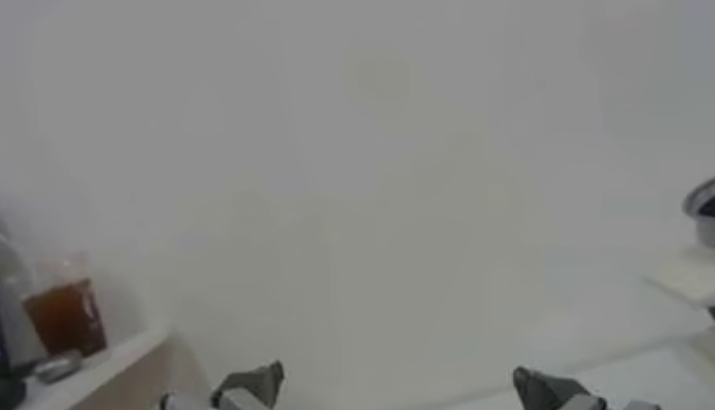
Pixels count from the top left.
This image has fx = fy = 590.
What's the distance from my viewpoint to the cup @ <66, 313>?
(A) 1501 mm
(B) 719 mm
B
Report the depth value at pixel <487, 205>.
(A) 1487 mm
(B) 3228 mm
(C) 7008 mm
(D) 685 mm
D
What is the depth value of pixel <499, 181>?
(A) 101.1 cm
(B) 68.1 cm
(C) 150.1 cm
B
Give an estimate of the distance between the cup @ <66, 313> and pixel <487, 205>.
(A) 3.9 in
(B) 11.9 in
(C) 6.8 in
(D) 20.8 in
D
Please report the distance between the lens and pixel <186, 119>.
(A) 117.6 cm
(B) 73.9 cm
B
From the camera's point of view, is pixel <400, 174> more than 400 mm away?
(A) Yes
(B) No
A
